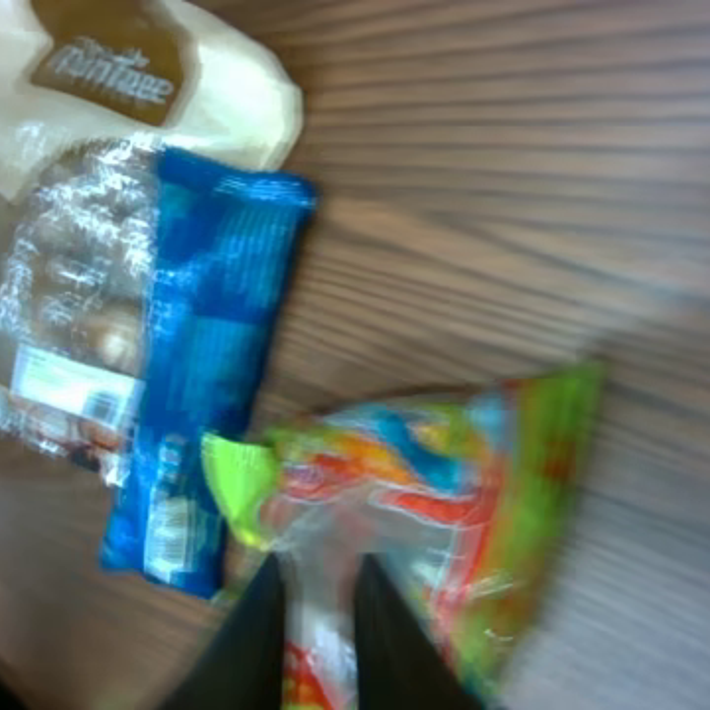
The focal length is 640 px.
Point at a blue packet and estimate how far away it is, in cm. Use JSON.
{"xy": [233, 213], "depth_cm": 22.7}
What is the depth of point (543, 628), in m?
0.217
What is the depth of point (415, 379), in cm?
22.8
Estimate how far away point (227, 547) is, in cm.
29.2
